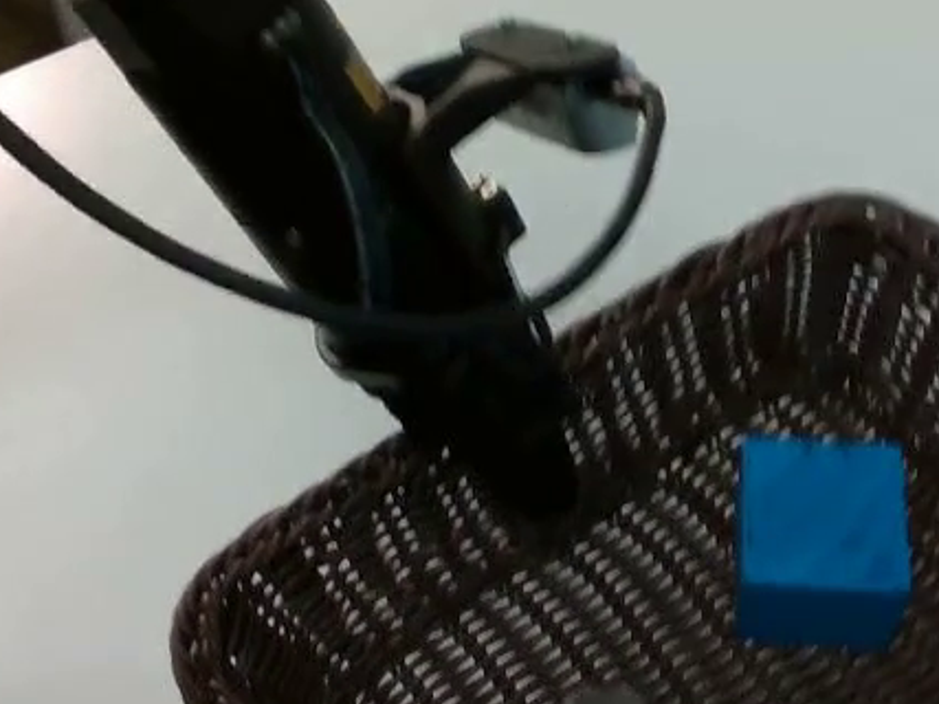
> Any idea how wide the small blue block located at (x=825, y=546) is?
~61 mm
